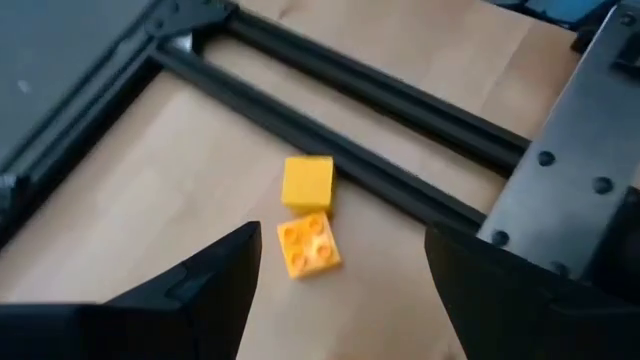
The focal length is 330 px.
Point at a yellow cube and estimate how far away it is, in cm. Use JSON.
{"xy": [307, 184], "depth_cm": 20.0}
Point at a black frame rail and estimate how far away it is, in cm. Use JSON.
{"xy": [330, 74], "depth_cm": 24.3}
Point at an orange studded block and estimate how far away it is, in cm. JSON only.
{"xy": [311, 246], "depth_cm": 19.7}
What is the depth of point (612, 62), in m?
0.20
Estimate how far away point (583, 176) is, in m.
0.18
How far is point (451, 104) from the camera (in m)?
0.21
